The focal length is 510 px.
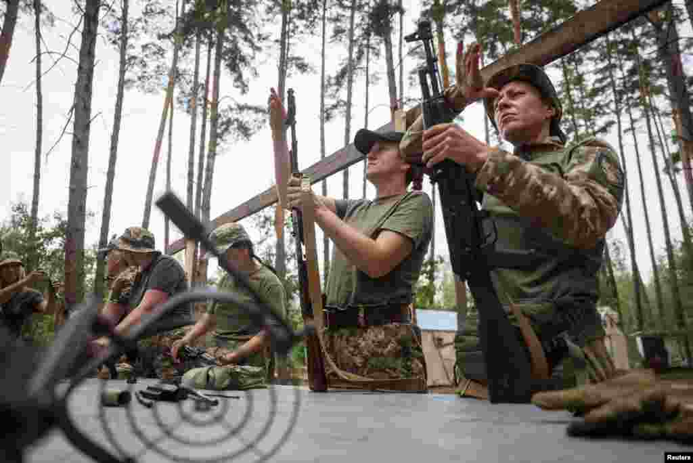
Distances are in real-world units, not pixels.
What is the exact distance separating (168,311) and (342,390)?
1981 millimetres

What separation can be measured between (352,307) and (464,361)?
716mm

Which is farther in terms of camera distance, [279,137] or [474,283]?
[279,137]

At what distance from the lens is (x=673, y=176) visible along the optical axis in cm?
1381

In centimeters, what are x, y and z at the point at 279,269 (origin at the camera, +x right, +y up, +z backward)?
(-166, -94, -1267)

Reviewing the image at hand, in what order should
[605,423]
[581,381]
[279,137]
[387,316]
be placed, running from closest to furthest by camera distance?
[605,423], [581,381], [387,316], [279,137]

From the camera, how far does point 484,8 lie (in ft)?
35.1

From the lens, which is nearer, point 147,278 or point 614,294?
point 147,278

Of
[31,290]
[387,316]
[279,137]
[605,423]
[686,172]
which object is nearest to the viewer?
[605,423]

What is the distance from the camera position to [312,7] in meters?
13.4

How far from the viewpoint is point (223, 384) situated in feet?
8.21

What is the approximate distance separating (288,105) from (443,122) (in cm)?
143

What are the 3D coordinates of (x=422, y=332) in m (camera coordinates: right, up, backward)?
(1.60, -2.11, -10.65)

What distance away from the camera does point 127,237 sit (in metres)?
4.58

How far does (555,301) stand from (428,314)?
9773mm

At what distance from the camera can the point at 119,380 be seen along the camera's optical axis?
416cm

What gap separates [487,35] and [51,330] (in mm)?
9688

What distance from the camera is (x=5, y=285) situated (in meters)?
6.26

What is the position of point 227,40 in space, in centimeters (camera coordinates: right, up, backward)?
(-341, 547, -1458)

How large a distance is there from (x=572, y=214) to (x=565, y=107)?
45.8 feet

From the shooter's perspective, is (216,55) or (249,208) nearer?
(249,208)

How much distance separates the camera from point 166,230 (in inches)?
580

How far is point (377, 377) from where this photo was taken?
7.59 ft
